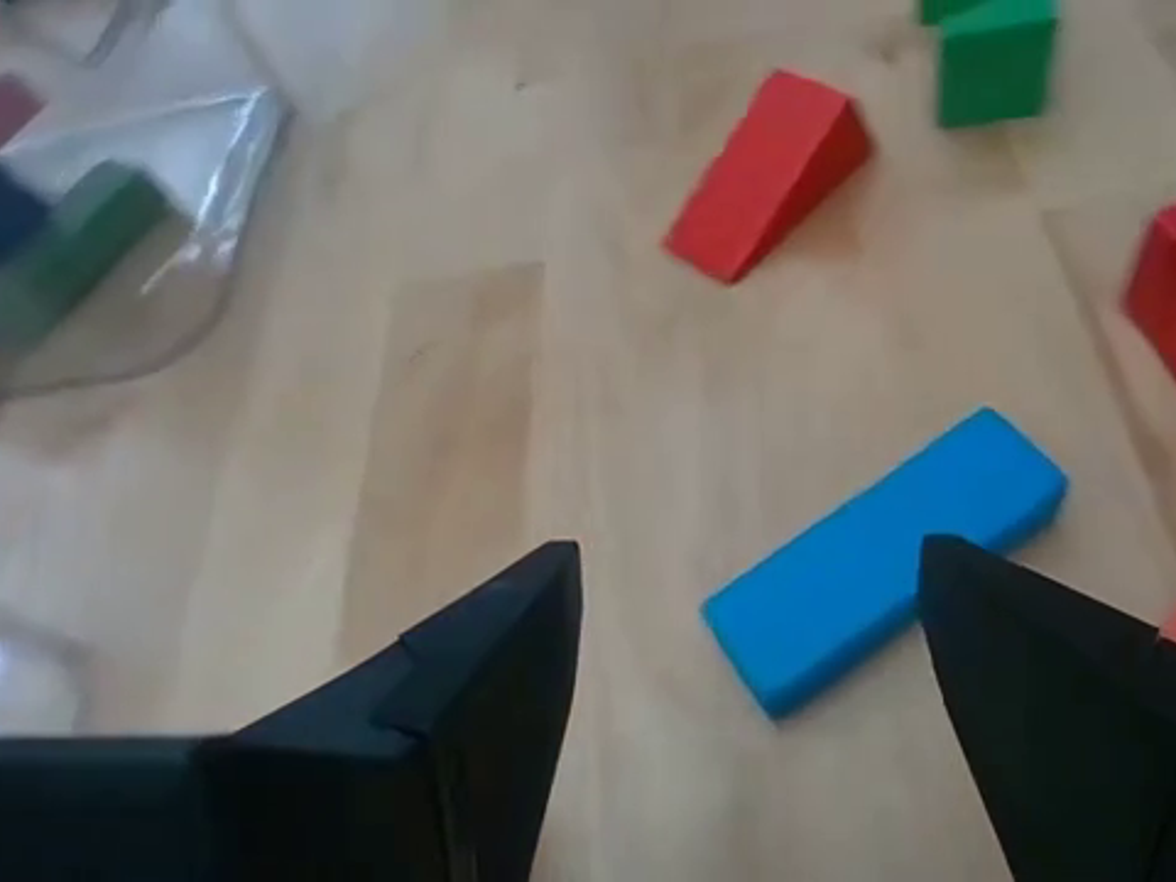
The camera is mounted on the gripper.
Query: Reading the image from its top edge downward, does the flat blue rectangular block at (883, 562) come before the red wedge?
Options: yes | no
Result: no
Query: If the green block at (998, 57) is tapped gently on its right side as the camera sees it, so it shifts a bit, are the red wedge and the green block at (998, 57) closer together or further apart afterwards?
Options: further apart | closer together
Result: closer together
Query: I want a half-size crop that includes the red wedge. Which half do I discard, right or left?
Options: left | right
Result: left
